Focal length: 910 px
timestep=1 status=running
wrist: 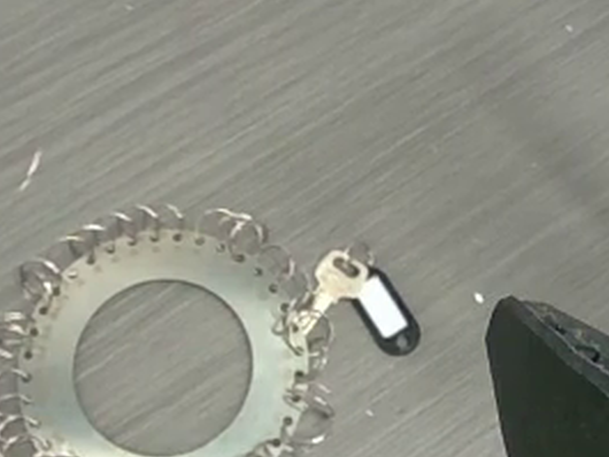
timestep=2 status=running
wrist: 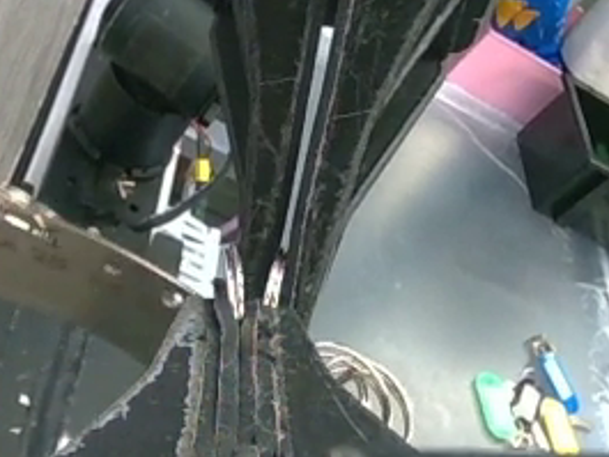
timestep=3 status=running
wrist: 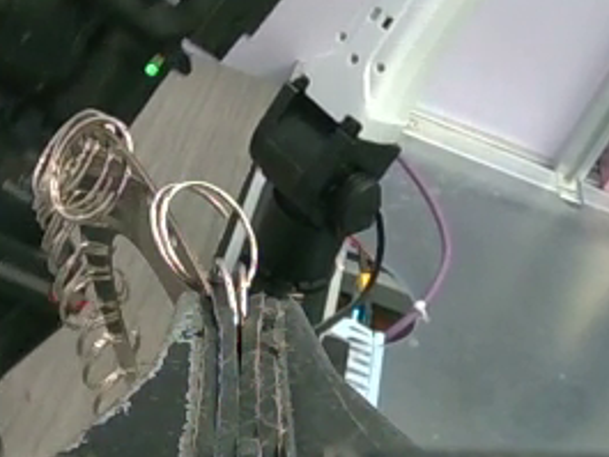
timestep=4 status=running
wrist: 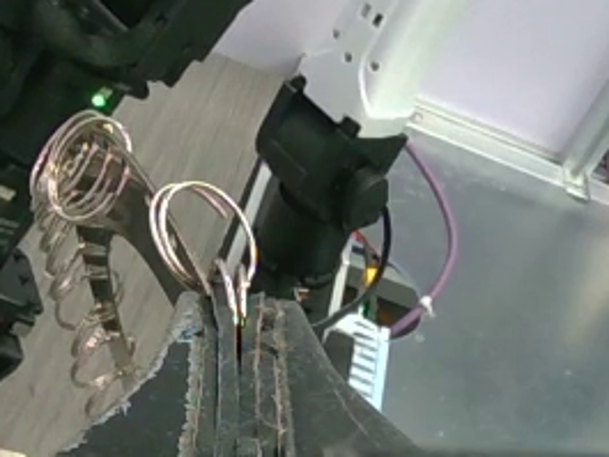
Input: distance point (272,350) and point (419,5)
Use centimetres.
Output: around 41.9cm
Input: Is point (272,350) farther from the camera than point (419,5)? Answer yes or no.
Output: no
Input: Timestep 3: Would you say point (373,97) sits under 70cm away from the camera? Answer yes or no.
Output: yes
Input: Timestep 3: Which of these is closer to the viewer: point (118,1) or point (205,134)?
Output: point (118,1)
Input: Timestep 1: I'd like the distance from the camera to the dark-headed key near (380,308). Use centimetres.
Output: around 44.5cm
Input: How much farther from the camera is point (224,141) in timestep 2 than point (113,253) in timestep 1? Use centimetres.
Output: 18.9cm
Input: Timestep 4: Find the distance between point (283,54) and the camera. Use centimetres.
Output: around 89.0cm
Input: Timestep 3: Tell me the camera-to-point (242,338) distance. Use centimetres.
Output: around 12.4cm
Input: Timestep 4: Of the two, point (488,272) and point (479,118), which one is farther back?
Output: point (479,118)
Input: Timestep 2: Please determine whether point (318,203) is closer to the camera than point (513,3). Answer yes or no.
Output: yes
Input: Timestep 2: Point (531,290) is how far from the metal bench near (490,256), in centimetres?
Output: around 4.5cm
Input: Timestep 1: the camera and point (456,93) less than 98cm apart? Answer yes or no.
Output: yes
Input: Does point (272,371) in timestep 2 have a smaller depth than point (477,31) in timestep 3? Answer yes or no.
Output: yes
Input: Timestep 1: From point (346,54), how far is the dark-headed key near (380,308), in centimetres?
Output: around 14.9cm
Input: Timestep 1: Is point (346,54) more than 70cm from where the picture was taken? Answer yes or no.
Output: no
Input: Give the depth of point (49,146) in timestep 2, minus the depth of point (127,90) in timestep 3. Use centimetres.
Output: 16.1cm
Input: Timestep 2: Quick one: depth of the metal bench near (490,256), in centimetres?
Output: around 74.3cm
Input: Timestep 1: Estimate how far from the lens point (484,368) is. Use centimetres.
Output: around 43.9cm
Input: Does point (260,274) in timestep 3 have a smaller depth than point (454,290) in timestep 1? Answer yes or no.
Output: no
